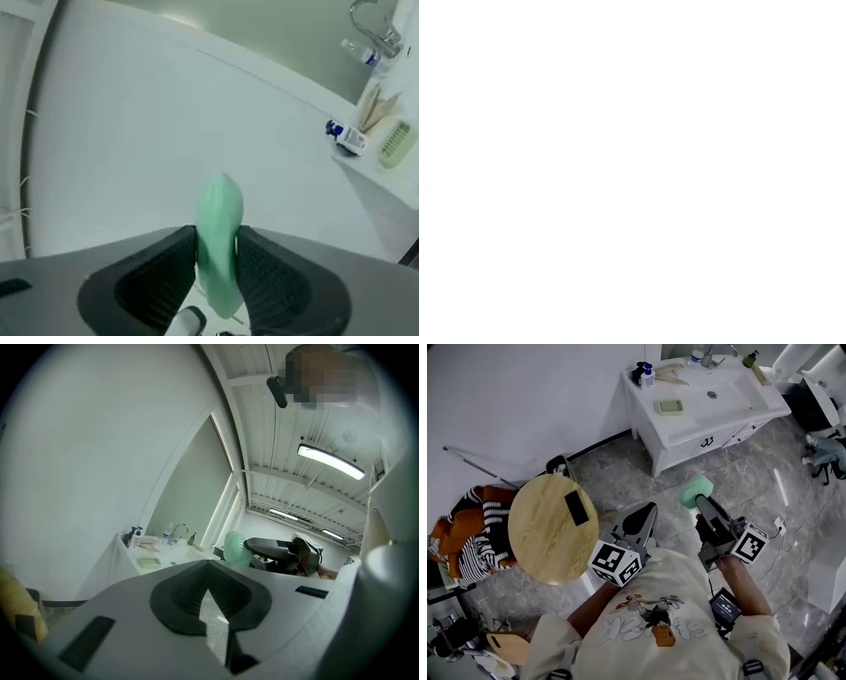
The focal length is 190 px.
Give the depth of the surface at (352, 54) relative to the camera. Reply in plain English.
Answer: That's 21.3 in.
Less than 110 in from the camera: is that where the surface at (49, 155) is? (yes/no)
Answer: Yes
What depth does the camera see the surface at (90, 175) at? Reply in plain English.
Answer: Estimated at 45.1 in.
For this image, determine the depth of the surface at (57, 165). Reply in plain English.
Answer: Its depth is about 49.0 in.
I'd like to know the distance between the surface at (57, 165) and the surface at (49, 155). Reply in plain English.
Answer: Just about 5.4 in.
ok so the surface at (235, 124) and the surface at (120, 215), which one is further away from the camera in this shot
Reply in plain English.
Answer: The surface at (120, 215), I'd say.
